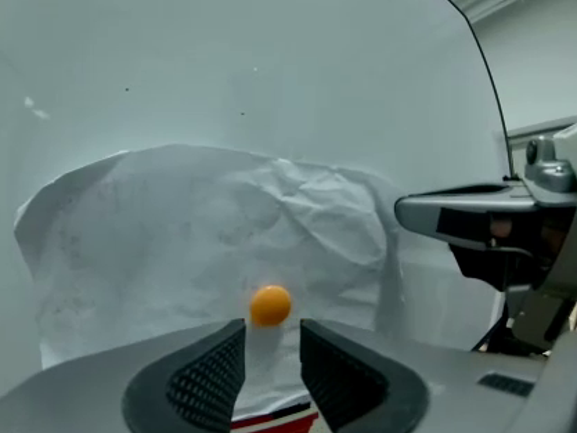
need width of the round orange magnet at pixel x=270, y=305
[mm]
29
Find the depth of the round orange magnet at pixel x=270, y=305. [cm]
13.7
